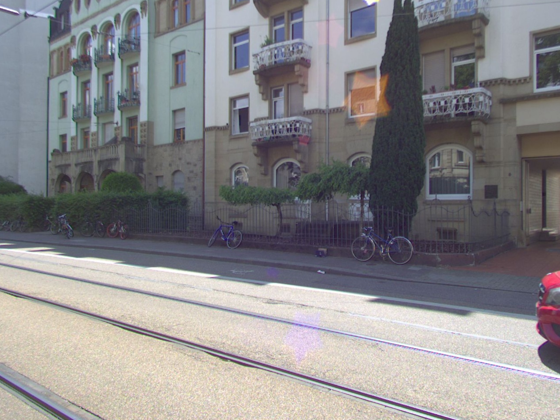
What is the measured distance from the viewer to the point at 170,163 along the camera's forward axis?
2729cm

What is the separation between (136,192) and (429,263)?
54.3ft

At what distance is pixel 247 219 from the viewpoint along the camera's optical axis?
2333cm

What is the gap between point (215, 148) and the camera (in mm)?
24657

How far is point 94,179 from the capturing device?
29015 millimetres

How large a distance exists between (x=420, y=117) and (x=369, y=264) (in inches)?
170

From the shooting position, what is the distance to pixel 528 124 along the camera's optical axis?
14915mm

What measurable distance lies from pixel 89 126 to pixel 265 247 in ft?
78.3

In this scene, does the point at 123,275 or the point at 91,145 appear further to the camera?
the point at 91,145

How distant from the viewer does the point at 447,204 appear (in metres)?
16.5

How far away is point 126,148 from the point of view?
27.1 meters

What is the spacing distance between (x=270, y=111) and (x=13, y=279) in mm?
15112

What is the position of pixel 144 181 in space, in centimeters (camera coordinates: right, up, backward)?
(-859, 176, -2812)

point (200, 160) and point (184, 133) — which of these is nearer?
point (200, 160)

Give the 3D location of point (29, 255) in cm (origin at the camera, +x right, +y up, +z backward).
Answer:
(-809, -142, -1440)

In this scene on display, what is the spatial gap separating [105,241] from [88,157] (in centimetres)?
1231

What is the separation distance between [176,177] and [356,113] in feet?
38.6

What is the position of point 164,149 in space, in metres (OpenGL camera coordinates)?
(-7.23, 3.71, -27.72)

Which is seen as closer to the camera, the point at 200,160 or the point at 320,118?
the point at 320,118

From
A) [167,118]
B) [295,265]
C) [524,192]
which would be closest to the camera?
[295,265]

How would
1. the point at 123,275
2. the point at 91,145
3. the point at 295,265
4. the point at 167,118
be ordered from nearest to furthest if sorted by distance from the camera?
the point at 123,275, the point at 295,265, the point at 167,118, the point at 91,145

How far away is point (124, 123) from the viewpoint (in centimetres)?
2984

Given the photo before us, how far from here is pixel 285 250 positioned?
14.0 m
